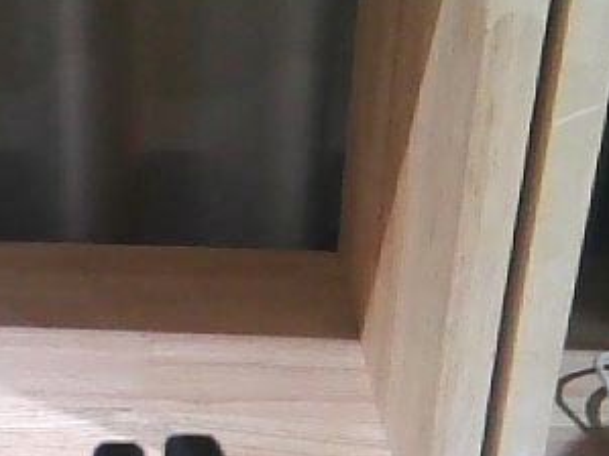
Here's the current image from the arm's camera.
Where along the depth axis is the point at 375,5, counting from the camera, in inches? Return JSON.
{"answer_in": 22.0}
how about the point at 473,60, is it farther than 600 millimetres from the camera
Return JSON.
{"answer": false}
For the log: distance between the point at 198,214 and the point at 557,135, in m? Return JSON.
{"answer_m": 0.401}
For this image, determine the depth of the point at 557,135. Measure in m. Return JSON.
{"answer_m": 0.334}
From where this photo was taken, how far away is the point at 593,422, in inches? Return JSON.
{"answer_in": 19.4}
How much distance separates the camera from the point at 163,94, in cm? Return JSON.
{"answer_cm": 69.2}
